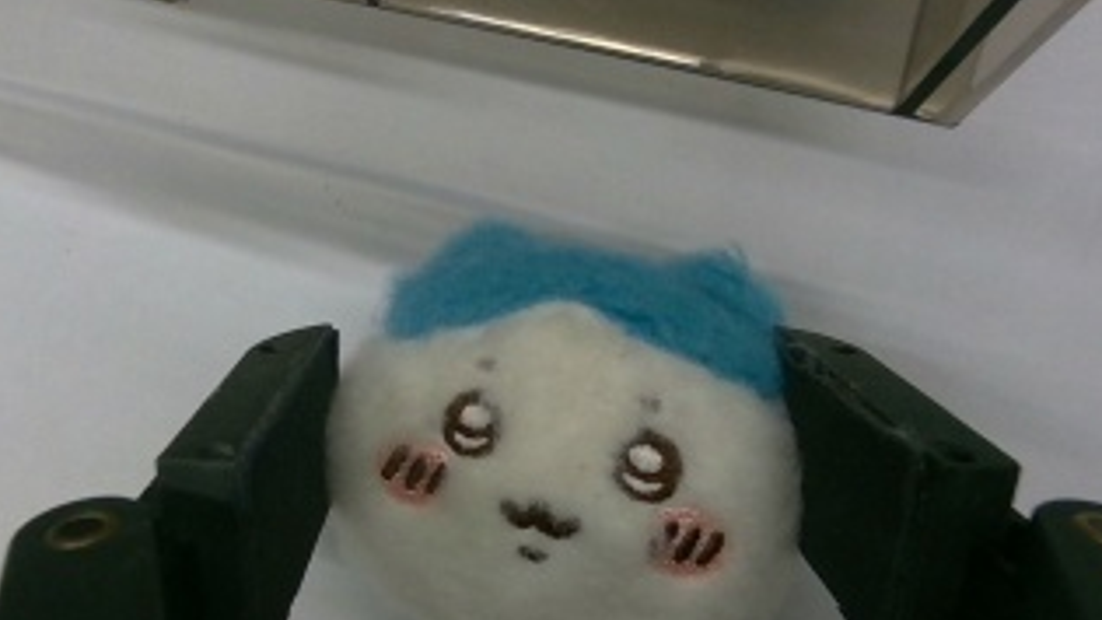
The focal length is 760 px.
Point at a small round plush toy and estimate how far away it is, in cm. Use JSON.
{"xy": [564, 478], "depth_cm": 7.5}
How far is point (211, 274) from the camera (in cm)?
13.5
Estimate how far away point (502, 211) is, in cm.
13.1
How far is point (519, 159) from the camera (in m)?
0.134
